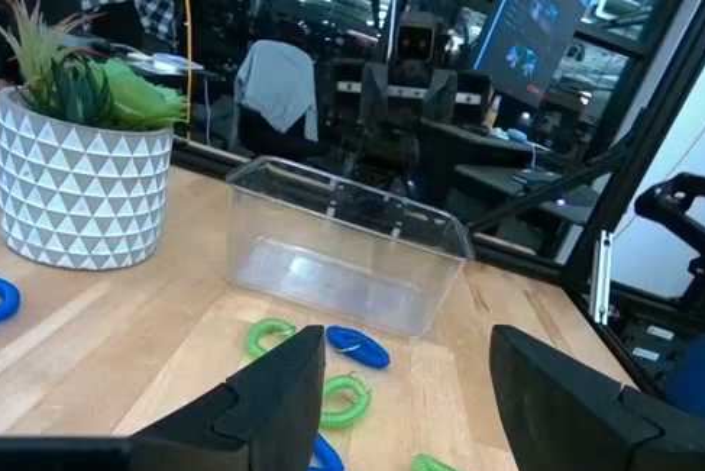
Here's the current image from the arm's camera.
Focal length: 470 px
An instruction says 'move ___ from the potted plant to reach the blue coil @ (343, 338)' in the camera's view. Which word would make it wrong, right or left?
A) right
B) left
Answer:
B
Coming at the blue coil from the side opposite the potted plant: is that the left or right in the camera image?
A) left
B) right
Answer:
B
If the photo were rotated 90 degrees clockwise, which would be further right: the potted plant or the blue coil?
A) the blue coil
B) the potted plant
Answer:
B
